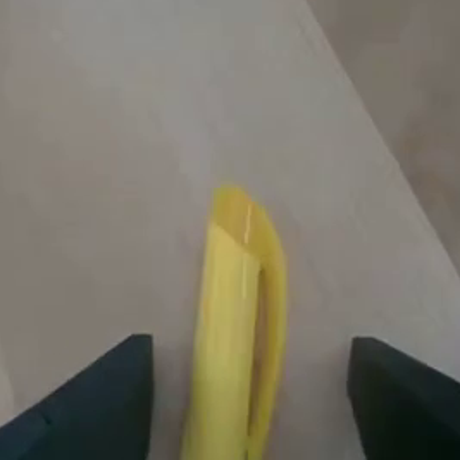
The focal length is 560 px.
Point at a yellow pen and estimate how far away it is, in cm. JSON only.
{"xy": [233, 397], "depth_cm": 10.0}
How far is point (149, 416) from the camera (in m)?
0.094
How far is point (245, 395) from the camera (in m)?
0.101
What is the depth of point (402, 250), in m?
0.115
